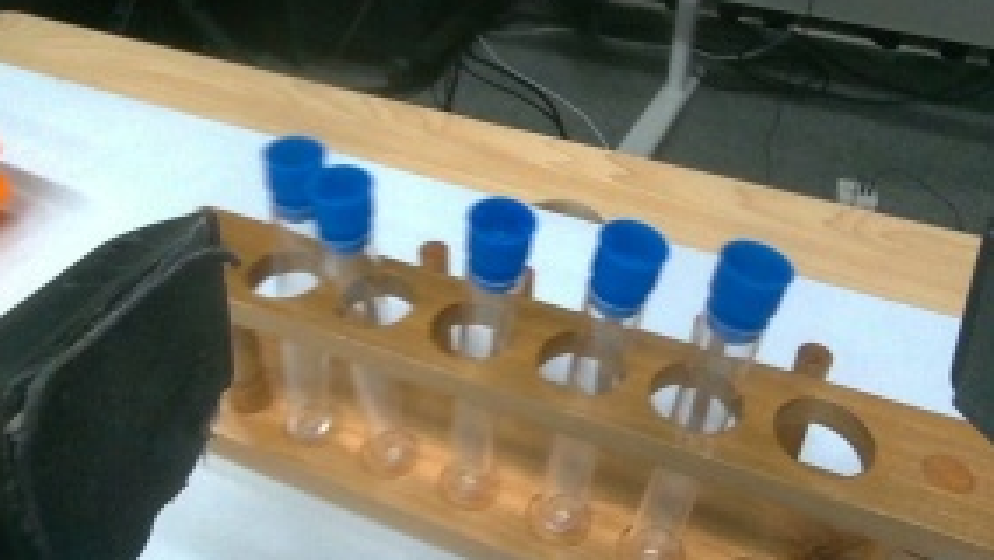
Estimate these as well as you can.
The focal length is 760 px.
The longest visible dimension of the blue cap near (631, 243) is 0.022 m.
